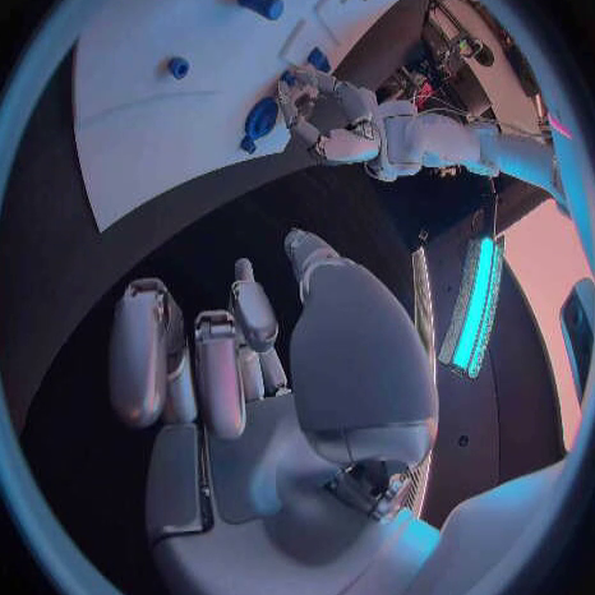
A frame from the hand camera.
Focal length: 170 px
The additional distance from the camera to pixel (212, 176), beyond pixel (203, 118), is 109 millimetres.
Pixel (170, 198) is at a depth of 194 millimetres.
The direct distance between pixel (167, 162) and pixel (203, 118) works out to 58 millimetres.
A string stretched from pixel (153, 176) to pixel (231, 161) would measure 144 millimetres.
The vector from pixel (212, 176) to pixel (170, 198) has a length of 81 millimetres.
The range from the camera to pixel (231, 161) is 245 millimetres.
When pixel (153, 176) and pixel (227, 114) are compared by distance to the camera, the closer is pixel (153, 176).
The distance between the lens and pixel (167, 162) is 139 millimetres.
